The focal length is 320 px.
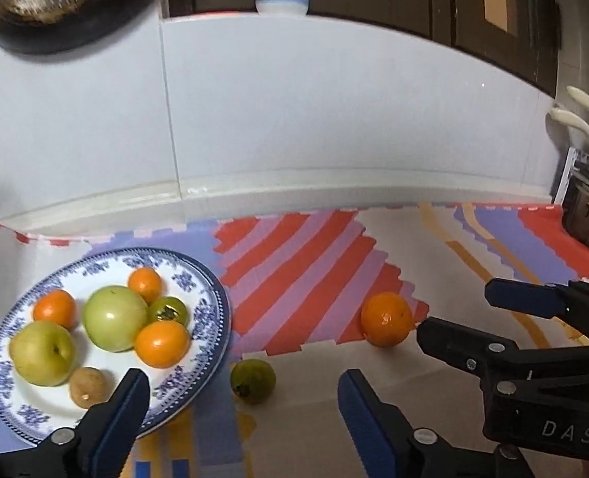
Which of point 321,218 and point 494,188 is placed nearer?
point 321,218

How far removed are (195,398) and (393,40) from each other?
419 mm

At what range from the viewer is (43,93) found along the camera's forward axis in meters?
0.237

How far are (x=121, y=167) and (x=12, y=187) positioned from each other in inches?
5.94

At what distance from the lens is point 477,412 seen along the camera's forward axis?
17.9 cm

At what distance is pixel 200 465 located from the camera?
0.462ft

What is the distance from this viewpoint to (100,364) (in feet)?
0.621

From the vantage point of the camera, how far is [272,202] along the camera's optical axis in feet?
1.229

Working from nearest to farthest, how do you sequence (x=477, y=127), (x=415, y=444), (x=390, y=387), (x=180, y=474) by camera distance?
(x=415, y=444), (x=180, y=474), (x=390, y=387), (x=477, y=127)

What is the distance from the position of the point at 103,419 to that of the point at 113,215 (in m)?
0.310

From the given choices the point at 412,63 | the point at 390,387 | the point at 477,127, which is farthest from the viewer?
the point at 477,127

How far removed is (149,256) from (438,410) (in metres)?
0.292

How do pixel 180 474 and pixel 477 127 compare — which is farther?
pixel 477 127

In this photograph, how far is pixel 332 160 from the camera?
0.386 m

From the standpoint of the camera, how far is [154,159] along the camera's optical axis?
12.69 inches

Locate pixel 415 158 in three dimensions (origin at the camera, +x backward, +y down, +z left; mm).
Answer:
(-414, -116, -170)

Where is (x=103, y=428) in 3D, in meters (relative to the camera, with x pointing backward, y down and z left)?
(-0.063, 0.050, 0.050)

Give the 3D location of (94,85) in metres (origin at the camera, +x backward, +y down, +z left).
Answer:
(-0.258, -0.172, 0.196)

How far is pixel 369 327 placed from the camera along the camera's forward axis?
221 millimetres

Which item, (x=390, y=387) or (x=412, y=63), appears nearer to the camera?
(x=390, y=387)

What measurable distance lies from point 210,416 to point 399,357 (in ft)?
0.475

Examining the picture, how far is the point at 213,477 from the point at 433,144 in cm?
45.3

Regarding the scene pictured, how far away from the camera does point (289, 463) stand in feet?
0.487
